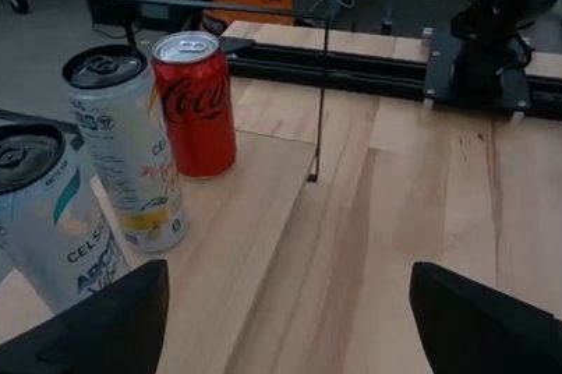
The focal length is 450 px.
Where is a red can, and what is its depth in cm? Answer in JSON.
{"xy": [191, 69], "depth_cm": 35.5}
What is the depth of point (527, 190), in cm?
47.5
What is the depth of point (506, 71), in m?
0.58
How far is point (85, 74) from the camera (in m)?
0.28
